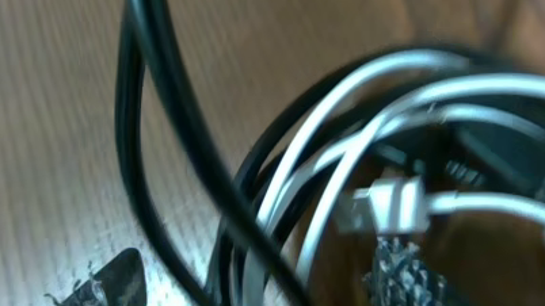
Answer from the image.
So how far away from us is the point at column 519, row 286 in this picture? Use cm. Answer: Maybe 12.5 cm.
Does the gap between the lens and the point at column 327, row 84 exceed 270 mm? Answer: no
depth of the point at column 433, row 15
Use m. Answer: 0.139 m.
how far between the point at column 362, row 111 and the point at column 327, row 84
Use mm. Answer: About 24 mm, straight-line.
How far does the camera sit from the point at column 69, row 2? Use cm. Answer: I'd estimate 17.5 cm.
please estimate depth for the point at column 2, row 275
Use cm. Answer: Looks like 16.7 cm.
